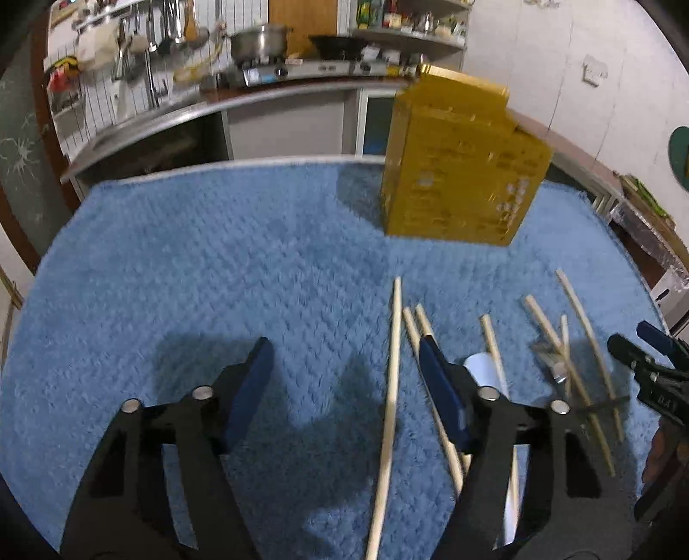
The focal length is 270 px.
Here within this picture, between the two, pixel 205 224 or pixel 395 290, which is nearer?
pixel 395 290

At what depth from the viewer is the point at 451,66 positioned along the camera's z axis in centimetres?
126.1

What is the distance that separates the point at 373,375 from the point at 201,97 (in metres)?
1.19

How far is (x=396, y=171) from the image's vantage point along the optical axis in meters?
0.22

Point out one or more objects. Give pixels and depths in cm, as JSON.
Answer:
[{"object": "mat", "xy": [193, 266], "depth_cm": 22.1}, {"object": "yellow slotted utensil holder", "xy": [461, 173], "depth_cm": 20.6}, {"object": "pale blue spoon", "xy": [485, 370], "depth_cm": 16.5}]

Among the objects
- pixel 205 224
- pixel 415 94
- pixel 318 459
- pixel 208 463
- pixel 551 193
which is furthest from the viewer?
pixel 551 193

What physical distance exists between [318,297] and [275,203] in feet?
0.46

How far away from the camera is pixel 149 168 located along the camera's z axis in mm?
711

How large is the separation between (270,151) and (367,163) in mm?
792

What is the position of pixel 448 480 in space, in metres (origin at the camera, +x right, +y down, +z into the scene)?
(0.067, 0.131, 0.122)

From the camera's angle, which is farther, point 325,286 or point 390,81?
point 390,81

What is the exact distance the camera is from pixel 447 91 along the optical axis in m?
0.21

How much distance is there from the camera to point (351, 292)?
21.4 centimetres

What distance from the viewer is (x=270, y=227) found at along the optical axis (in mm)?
260

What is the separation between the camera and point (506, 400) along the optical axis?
0.220 feet

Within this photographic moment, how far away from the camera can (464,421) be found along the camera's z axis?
6.4 cm

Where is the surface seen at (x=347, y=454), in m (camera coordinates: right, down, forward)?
(0.002, 0.109, 0.135)

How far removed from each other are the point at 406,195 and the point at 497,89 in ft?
0.56
